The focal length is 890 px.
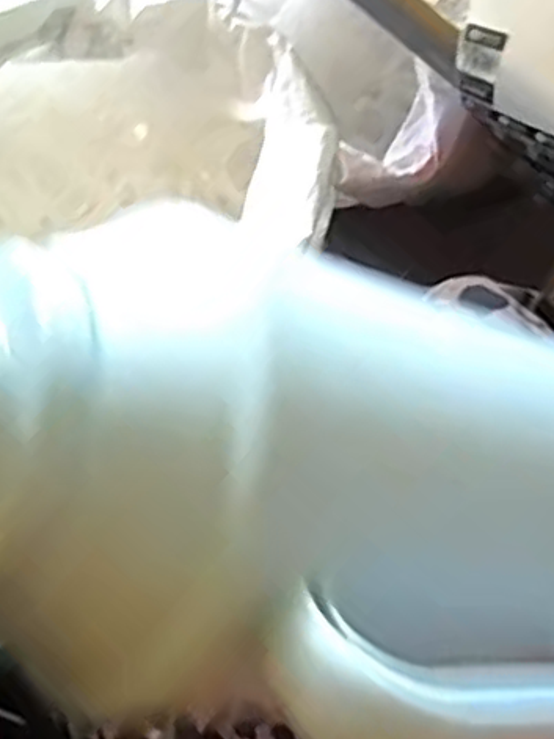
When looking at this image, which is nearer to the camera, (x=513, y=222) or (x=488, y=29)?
(x=488, y=29)

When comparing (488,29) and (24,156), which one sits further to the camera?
(24,156)

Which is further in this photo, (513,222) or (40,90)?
(513,222)

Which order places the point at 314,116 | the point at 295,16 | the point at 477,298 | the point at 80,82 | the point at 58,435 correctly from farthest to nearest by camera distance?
the point at 295,16, the point at 80,82, the point at 314,116, the point at 477,298, the point at 58,435

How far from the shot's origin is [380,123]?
1147 mm

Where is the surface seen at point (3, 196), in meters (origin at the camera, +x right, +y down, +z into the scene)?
(-0.226, -0.143, 0.724)

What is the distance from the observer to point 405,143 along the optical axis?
101.2 centimetres

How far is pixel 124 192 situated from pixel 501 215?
568 mm

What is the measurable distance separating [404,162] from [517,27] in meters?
0.397

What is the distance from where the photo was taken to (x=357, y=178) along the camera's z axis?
3.149ft

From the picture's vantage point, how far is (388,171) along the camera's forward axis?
3.131ft

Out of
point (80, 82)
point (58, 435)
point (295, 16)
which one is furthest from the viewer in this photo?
point (295, 16)

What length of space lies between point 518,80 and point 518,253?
59.1cm

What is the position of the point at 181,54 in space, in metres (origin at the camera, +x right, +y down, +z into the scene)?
(-0.081, -0.268, 0.735)

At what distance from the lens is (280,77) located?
709 millimetres

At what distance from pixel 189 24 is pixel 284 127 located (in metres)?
0.128

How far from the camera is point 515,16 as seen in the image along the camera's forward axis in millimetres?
586

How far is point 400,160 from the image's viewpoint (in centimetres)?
98.4

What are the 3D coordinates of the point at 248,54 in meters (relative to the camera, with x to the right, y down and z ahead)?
(-0.023, -0.261, 0.717)

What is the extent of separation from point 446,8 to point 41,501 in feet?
1.731

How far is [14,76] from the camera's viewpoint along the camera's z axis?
0.750m

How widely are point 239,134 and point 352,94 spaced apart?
0.532 m

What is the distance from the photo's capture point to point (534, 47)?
585 mm
